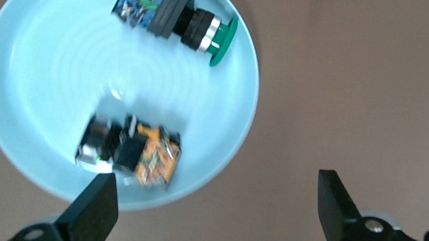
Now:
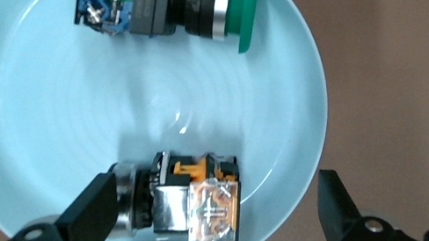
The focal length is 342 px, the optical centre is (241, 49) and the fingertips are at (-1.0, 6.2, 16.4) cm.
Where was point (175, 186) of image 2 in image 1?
[137, 140]
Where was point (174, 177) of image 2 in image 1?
[138, 134]
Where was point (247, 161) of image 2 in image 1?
[186, 138]
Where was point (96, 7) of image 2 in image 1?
[129, 6]
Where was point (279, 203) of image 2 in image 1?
[198, 173]
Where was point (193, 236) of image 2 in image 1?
[137, 175]
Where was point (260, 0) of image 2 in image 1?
[234, 37]
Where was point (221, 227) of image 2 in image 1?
[156, 175]
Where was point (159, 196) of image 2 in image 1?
[124, 143]
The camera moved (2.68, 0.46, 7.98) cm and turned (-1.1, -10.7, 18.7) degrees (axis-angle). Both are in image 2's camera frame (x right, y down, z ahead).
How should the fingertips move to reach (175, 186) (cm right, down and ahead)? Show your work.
In image 1: (137, 140)
Lens distortion: small
With the camera's turn undone = (137, 140) rotated by (1.1, 10.7, -18.7) degrees = (235, 148)
Disparity in x = 235 - 175 = 60 px
Pixels from centre = 235 - 241 = -6 px
Depth = (focal length · move right - pixels from centre · move ahead) / disparity = (342 · 2.68 - (-6) · 7.98) / 60 = (916.56 - (-47.88)) / 60 = 964.44 / 60 = 16.1 cm
Right of the camera = (x - centre x) · depth / focal length = (175 - 241) · 16.1 / 342 = -3.1 cm
Down from the camera = (y - centre y) · depth / focal length = (186 - 49) · 16.1 / 342 = 6.4 cm
Offset = (right, down, depth) - fingertips = (-3.1, 6.4, 16.1) - (-1.0, 6.2, 16.4) = (-2.1, 0.2, -0.3) cm
Between the fingers? maybe
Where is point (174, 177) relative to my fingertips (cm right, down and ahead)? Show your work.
In image 1: (138, 134)
Lens distortion: small
With the camera's turn undone = (138, 134) rotated by (1.1, 10.7, -18.7) degrees = (234, 142)
Disparity in x = 234 - 174 = 60 px
Pixels from centre = 234 - 241 = -7 px
Depth = (focal length · move right - pixels from centre · move ahead) / disparity = (342 · 2.68 - (-7) · 7.98) / 60 = (916.56 - (-55.86)) / 60 = 972.42 / 60 = 16.2 cm
Right of the camera = (x - centre x) · depth / focal length = (174 - 241) · 16.2 / 342 = -3.2 cm
Down from the camera = (y - centre y) · depth / focal length = (177 - 49) · 16.2 / 342 = 6.1 cm
Offset = (right, down, depth) - fingertips = (-3.2, 6.1, 16.2) - (-1.0, 6.2, 16.4) = (-2.2, -0.1, -0.2) cm
Between the fingers? maybe
